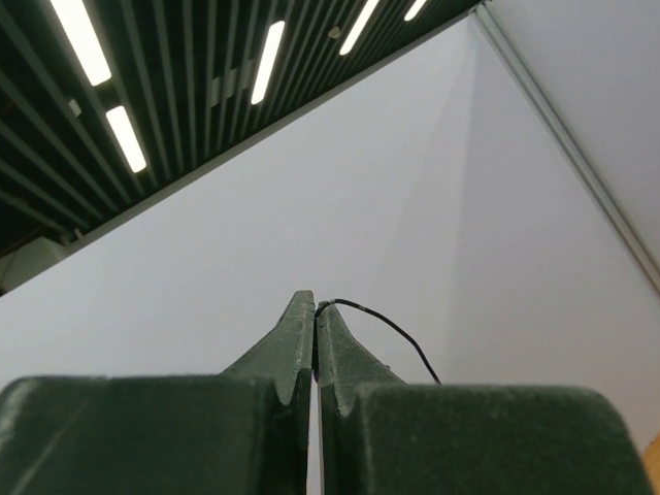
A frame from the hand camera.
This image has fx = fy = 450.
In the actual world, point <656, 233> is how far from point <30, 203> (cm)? Best guess: 331.8 centimeters.
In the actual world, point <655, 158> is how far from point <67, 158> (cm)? Best guess: 289.2 centimeters.
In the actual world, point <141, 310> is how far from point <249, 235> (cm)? Best guess: 20.3 centimeters.
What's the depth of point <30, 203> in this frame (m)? Approximately 2.883 meters.
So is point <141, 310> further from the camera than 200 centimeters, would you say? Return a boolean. false
